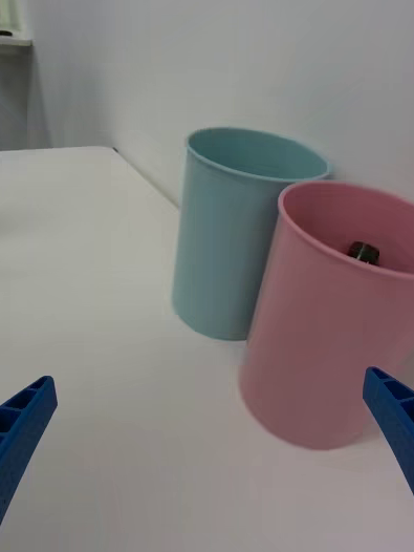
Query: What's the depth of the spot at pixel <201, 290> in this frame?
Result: Approx. 0.494 meters.
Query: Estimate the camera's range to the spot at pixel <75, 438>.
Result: Approx. 0.386 meters.
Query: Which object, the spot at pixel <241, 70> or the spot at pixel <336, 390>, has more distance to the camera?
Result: The spot at pixel <241, 70>.
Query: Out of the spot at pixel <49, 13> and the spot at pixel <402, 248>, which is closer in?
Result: The spot at pixel <402, 248>.
